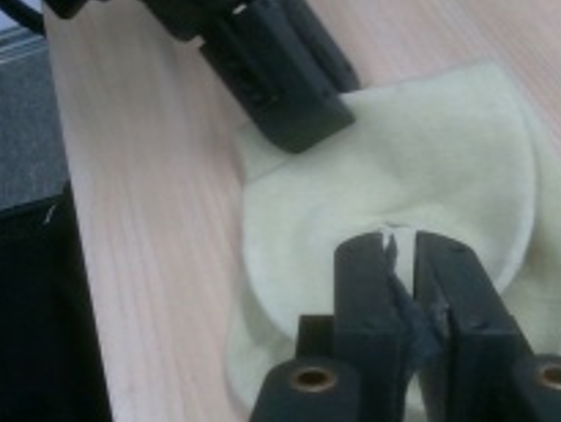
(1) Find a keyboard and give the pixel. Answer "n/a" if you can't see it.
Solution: n/a
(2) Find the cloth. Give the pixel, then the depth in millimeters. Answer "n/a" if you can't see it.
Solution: (450, 160), 141 mm
